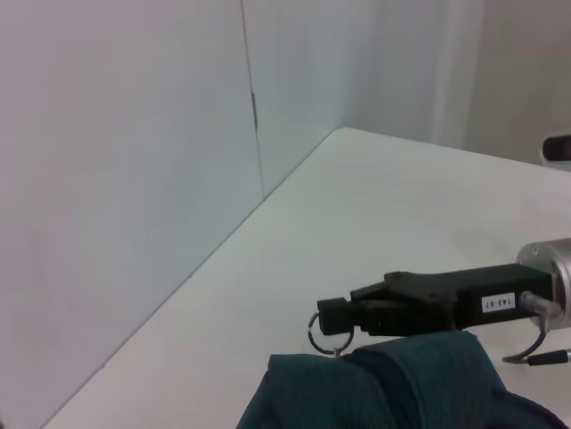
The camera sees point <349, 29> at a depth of 731 millimetres.
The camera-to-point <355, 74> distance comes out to 800 millimetres.
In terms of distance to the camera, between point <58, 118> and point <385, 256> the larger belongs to point <385, 256>.
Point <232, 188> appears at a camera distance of 611 millimetres.
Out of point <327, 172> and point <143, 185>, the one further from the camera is point <327, 172>.
